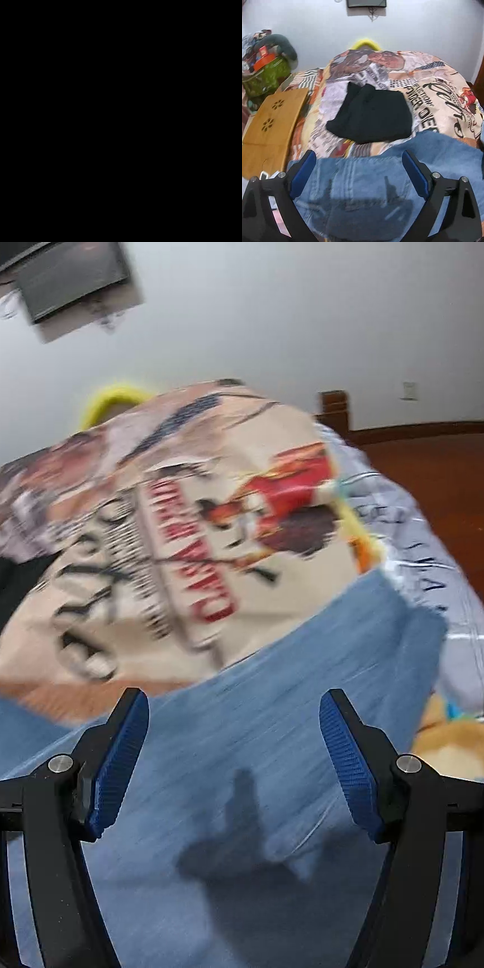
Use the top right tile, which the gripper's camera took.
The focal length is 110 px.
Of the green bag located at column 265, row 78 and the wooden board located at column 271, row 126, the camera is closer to the wooden board.
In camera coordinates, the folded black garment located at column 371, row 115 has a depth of 376 mm.
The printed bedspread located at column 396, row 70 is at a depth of 503 mm.
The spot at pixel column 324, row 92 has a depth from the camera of 447 mm.
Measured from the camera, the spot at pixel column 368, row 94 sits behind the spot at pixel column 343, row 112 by 56 mm.
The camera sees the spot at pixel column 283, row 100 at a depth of 487 mm.
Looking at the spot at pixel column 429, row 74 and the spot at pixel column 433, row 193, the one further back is the spot at pixel column 429, row 74.
